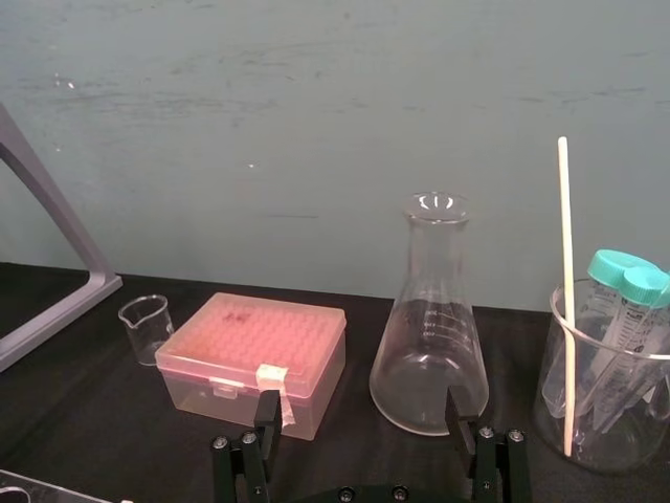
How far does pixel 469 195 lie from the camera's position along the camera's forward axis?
1.997ft

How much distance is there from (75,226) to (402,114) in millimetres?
427

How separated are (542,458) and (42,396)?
371mm

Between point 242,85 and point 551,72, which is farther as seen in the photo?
point 242,85

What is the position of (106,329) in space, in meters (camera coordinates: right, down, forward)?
(-0.229, 0.070, 0.402)

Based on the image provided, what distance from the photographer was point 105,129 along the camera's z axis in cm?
71.6

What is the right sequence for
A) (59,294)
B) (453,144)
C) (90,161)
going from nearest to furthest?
(59,294), (453,144), (90,161)

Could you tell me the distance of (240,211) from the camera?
725 mm

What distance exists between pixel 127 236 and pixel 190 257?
0.14m

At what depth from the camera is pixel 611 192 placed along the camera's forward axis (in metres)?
0.56

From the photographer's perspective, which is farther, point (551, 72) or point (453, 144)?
point (453, 144)

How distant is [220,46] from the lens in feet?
1.97

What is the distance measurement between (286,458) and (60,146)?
2.523ft

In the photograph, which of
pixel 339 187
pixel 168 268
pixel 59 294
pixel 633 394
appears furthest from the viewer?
pixel 168 268

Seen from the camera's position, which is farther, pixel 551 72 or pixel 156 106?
pixel 156 106

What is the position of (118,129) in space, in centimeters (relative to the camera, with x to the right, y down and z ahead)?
(-38.2, -22.3, 70.9)

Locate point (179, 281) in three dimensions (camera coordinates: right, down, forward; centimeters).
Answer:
(-18.4, 2.7, 47.3)

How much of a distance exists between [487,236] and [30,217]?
89.9 cm

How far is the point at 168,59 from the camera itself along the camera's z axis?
628 mm

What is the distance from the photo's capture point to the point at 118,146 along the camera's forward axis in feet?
2.38

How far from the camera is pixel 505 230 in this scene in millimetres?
618

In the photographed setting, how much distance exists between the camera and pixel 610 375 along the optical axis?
8.42 inches

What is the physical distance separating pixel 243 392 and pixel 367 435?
0.09 metres
